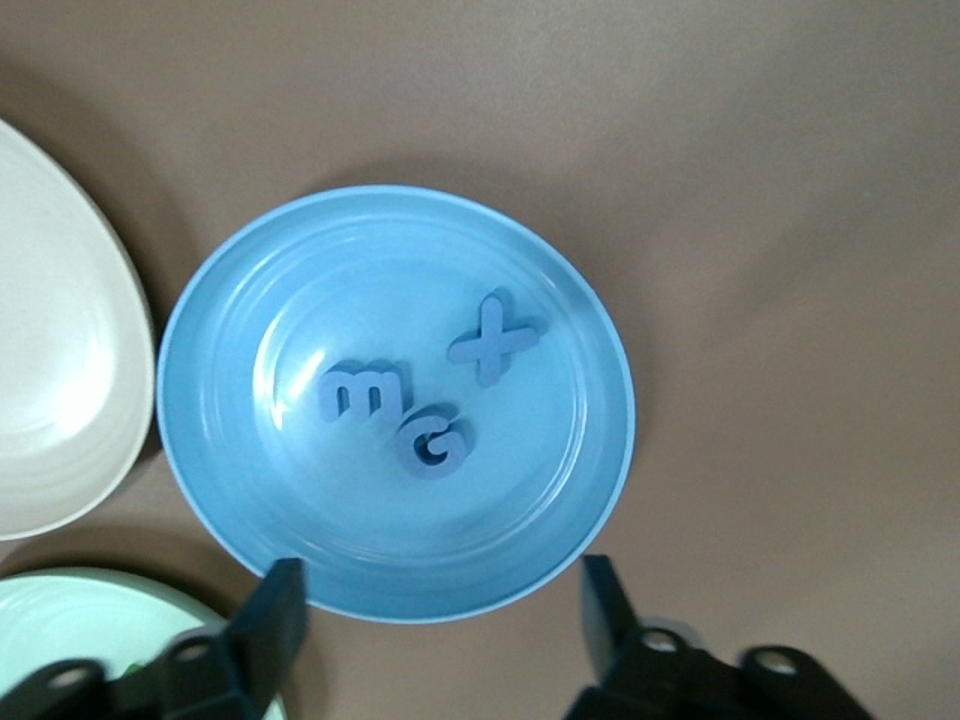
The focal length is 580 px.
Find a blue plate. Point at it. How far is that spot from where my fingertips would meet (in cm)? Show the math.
Where the fingertips would meet: at (444, 573), depth ≈ 16.4 cm
Blue plate: at (227, 497), depth ≈ 26.0 cm
Forward = object depth − fingertip depth = 26.0 − 16.4 = 9.6 cm
Right of the fingertips ≈ -10.5 cm
Down from the fingertips ≈ 0.1 cm
Distance = √(forward² + right² + down²) = √(9.6² + (-10.5)² + 0.1²) = 14.2 cm
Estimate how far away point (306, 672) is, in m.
0.32
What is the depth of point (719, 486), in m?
0.28
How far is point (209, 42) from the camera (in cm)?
21.8
